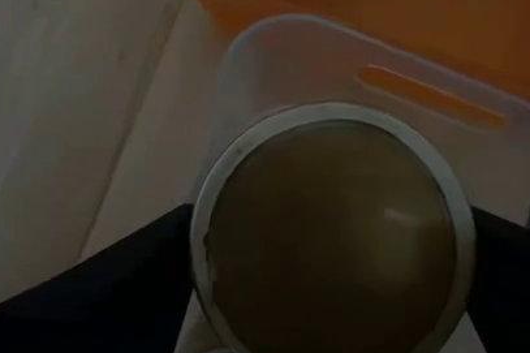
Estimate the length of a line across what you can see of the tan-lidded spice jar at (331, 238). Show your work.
Actual size ~ 5.9 cm
Edges: (190, 238), (474, 238)
Apparent size = 474 - 190 = 284 px
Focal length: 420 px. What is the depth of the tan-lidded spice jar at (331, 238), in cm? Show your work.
Distance from the camera = focal length * actual size / apparent size = 420 * 5.9 / 284 = 8.7 cm
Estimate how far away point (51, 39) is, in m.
0.204
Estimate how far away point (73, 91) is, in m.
0.202
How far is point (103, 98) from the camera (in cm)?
20.3
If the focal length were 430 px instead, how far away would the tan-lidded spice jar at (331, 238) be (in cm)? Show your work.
Distance from the camera = focal length * actual size / apparent size = 430 * 5.9 / 284 = 8.9 cm
